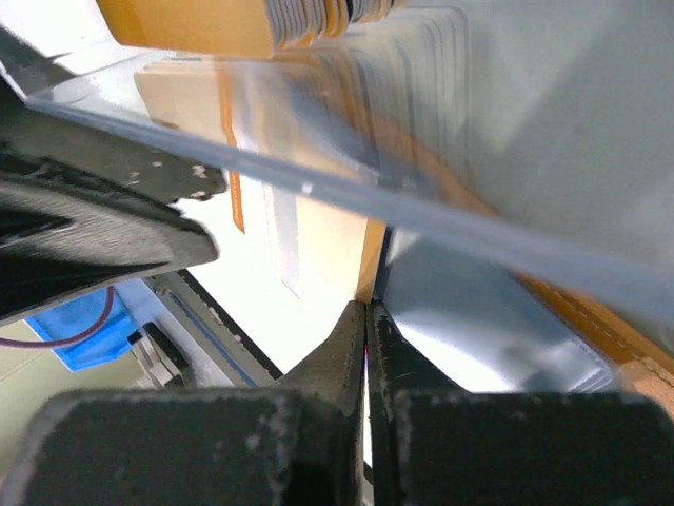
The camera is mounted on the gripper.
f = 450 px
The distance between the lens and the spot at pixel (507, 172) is 9 centimetres.
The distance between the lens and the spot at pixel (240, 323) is 31 centimetres.
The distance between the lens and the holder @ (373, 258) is 14 centimetres.
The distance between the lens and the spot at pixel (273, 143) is 15 centimetres.
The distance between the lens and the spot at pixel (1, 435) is 159 centimetres.
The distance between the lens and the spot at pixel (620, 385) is 10 centimetres.
